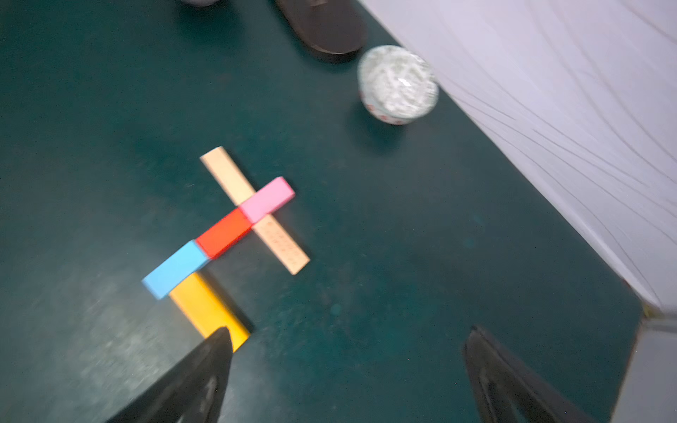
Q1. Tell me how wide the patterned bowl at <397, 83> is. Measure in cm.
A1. The physical width of the patterned bowl at <397, 83> comes out to 12.3 cm.

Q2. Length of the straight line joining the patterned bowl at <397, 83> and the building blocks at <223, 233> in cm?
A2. The distance separating the patterned bowl at <397, 83> and the building blocks at <223, 233> is roughly 32.5 cm.

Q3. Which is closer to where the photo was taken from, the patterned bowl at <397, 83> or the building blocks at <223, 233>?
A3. Of the patterned bowl at <397, 83> and the building blocks at <223, 233>, the lower depth value goes to the building blocks.

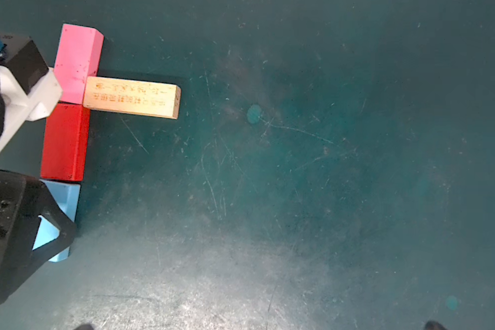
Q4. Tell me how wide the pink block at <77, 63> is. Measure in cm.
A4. The physical width of the pink block at <77, 63> comes out to 3.4 cm.

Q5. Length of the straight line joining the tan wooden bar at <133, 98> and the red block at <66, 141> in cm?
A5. The distance separating the tan wooden bar at <133, 98> and the red block at <66, 141> is roughly 6.6 cm.

